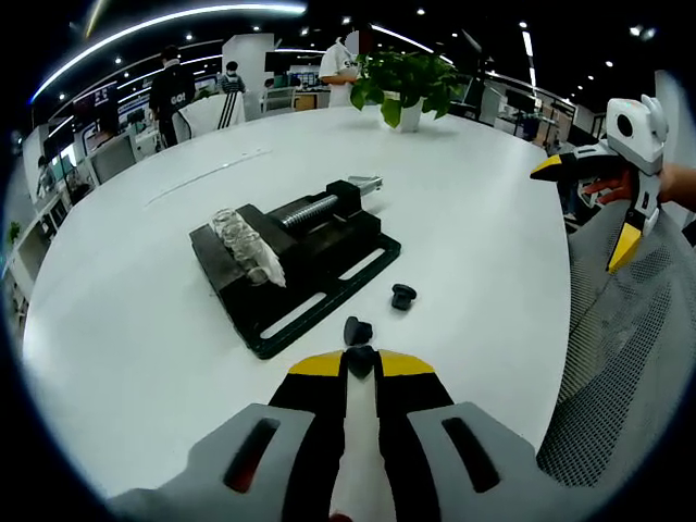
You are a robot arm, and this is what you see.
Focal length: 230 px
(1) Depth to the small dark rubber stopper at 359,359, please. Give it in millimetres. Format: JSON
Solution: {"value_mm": 122}
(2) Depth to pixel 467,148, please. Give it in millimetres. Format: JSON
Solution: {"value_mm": 577}
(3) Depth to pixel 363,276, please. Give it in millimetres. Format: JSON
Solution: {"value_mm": 179}
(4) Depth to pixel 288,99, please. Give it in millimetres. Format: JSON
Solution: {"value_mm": 2558}
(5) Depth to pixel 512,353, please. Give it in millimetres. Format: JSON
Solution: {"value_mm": 129}
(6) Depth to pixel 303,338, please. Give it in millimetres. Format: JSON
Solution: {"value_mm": 140}
